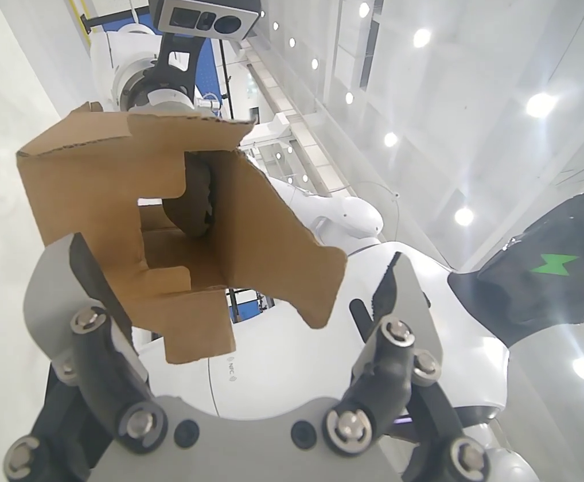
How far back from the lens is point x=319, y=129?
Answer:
621.6 centimetres
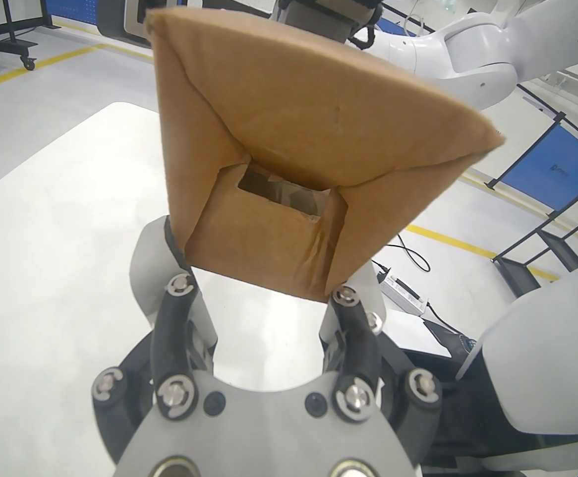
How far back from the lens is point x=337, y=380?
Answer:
6.4 centimetres
